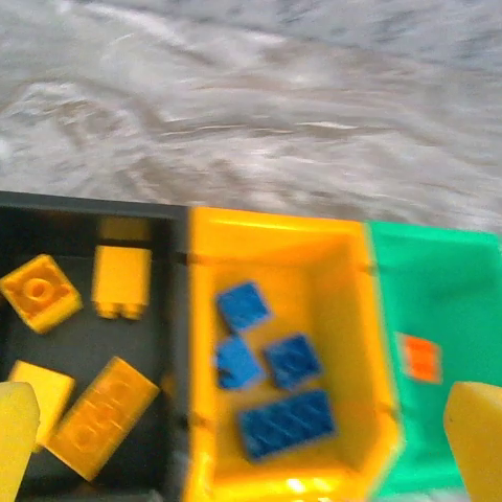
Q1. Is the yellow-orange bin at (272,226) on the gripper's right or left side?
A1. Right

Q2. how far is the yellow-orange bin at (272,226) in front of gripper along the direction its pointing
In mm, please. No need to be exact.
A2. 176 mm

Q3. what sideways move puts the gripper in line with the green bin at (460,314), in mm? No need to be exact.
A3. 182 mm right

Q4. What forward advance puts the fingertips level with the green bin at (460,314), in mm? No need to be exact.
A4. 214 mm

Q5. how far do the fingers have to go forward to get to the black bin at (0,226)
In mm, please. No need to be exact.
A5. 149 mm

Q6. Relative to the TCP, is the black bin at (0,226) off to the right? Return a boolean.
A6. False

